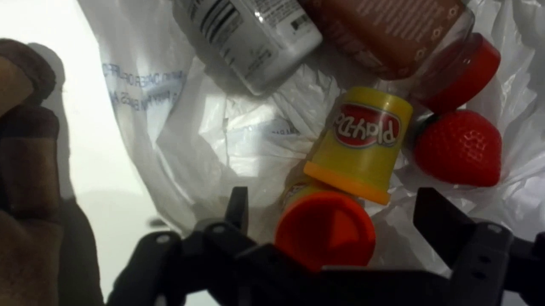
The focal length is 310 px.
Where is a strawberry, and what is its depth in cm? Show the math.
Location: (460, 148)
Endpoints: (454, 183), (462, 110)
Span in the image = √((462 − 454)² + (183 − 110)²) = 73 px
Real span ≈ 4.2 cm
Depth = focal length × real span / span in the image = 310 × 4.2 / 73 = 17.8 cm
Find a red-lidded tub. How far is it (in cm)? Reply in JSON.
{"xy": [325, 232], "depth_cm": 15.9}
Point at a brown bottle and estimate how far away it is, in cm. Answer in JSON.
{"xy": [383, 38], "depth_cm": 15.0}
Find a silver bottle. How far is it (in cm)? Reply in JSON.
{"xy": [251, 43], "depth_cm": 14.2}
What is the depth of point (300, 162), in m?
0.20
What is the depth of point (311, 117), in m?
0.19
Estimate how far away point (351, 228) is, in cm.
15.7
